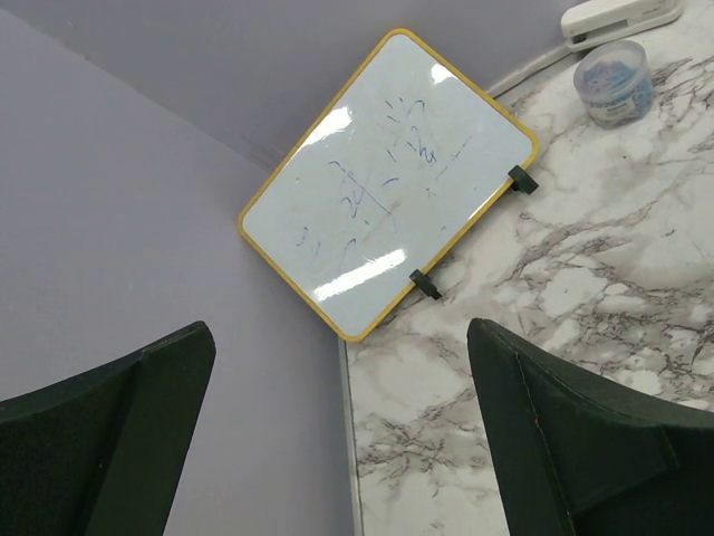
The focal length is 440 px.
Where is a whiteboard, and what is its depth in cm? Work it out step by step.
Position in the image: (407, 156)
Endpoints: (292, 285), (472, 83)
Size in the image = √((472 - 292)² + (285 - 83)²) = 271 px
True size ≈ 29.7 cm
Depth = focal length × true size / size in the image = 440 × 29.7 / 271 = 48.2 cm
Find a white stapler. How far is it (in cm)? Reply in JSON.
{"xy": [594, 22], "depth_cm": 45.3}
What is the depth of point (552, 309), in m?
0.41
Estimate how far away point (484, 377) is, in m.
0.13
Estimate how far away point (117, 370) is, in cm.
9.7
